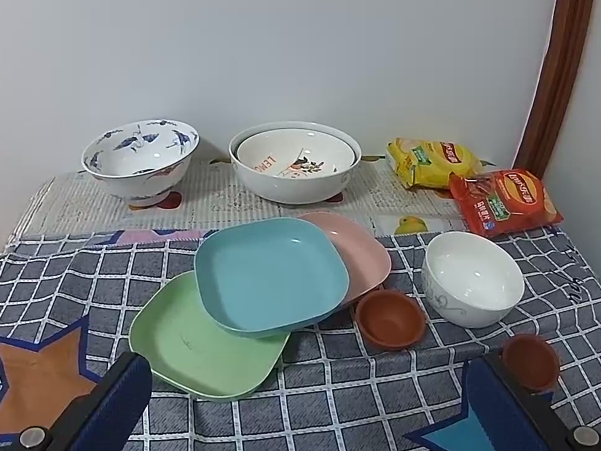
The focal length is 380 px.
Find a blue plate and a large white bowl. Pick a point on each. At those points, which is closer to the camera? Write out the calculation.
Blue plate: at (267, 277), depth ~ 38.9 cm
Large white bowl: at (318, 185), depth ~ 49.4 cm
Depths: 38.9 < 49.4
Closer: blue plate
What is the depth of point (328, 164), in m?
0.609
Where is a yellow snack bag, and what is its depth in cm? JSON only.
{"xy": [424, 163], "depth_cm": 58.6}
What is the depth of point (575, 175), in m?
0.635
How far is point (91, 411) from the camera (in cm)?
7.3
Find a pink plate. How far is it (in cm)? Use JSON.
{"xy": [365, 257], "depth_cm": 45.6}
